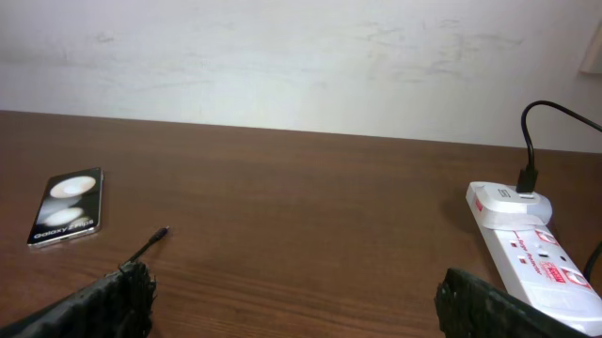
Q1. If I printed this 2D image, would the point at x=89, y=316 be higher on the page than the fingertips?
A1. No.

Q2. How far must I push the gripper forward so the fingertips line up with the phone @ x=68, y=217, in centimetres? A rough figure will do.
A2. 25 cm.

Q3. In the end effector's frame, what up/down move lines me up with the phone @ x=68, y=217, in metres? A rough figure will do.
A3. Down 0.15 m.

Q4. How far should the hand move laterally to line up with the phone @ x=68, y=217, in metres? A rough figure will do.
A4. Left 0.29 m.

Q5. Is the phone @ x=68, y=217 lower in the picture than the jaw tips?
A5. No.

